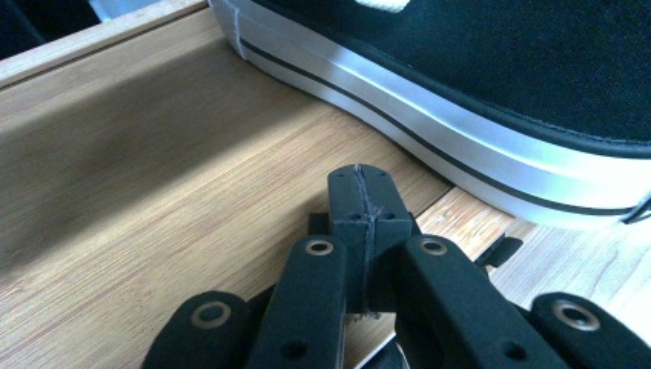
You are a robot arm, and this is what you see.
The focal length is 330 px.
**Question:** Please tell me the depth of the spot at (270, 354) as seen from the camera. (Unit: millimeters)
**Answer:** Around 47 millimeters

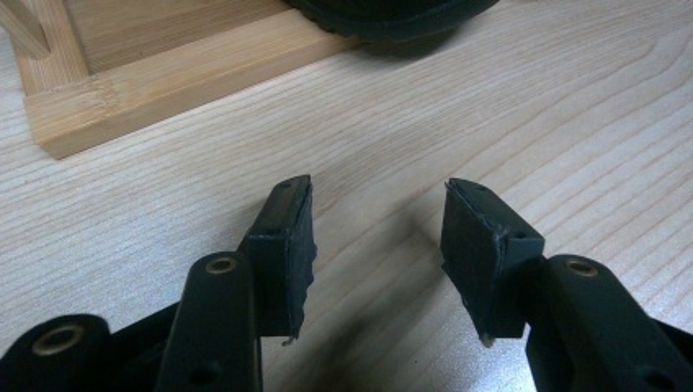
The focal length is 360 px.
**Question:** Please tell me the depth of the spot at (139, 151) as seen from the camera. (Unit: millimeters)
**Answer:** Around 120 millimeters

